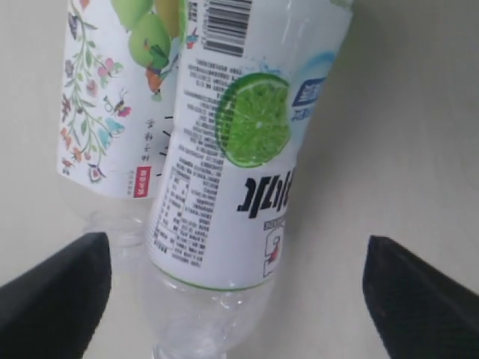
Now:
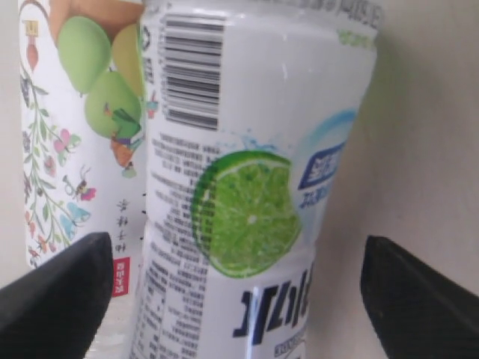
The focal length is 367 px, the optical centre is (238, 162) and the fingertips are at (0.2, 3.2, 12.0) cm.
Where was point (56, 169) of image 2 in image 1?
[98, 91]
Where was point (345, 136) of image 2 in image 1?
[326, 73]
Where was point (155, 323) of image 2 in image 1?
[179, 203]
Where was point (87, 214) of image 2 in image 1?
[122, 127]
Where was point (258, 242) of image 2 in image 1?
[261, 142]
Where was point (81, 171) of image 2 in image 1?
[120, 93]
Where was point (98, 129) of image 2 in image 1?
[137, 60]
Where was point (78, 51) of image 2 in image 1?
out of view
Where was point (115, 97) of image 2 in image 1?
[153, 35]
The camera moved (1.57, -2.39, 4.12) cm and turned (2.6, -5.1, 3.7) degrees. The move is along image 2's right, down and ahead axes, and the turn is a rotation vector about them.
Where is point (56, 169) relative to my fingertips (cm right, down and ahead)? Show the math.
Same point in image 1: (98, 91)
Lens distortion: small
Without the rotation = (98, 91) rotated by (-2.6, 5.1, -3.7) degrees = (132, 118)
Parallax in x = 132 − 56 = 76 px
Pixels from centre = 132 − 238 = -106 px
Depth = (focal length × move right − pixels from centre × move ahead) / parallax = (367 × 1.57 − (-106) × 4.12) / 76 = (576.19 − (-436.72)) / 76 = 1012.91 / 76 = 13.3 cm
Right of the camera = (x − centre x) × depth / focal length = (56 − 238) × 13.3 / 367 = -6.6 cm
Down from the camera = (y − centre y) × depth / focal length = (169 − 162) × 13.3 / 367 = 0.3 cm
From the fingertips = (right, down, depth) − fingertips = (-6.6, 0.3, 13.3) − (0.2, 3.2, 12.0) = (-6.8, -2.9, 1.3) cm
Would the fingertips close on that exact spot? no
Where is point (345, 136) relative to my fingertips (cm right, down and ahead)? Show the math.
Same point in image 1: (326, 73)
Lens distortion: small
Without the rotation = (326, 73) rotated by (-2.6, 5.1, -3.7) degrees = (355, 82)
Parallax in y = 82 − 136 = -54 px
Pixels from centre = 82 − 162 = -80 px
Depth = (focal length × move down − pixels from centre × move ahead) / parallax = (367 × (-2.39) − (-80) × 4.12) / (-54) = (-877.13 − (-329.6)) / (-54) = -547.53 / (-54) = 10.1 cm
Right of the camera = (x − centre x) × depth / focal length = (345 − 238) × 10.1 / 367 = 2.9 cm
Down from the camera = (y − centre y) × depth / focal length = (136 − 162) × 10.1 / 367 = -0.7 cm
From the fingertips = (right, down, depth) − fingertips = (2.9, -0.7, 10.1) − (0.2, 3.2, 12.0) = (2.7, -3.9, -1.9) cm
Would the fingertips close on that exact spot? no
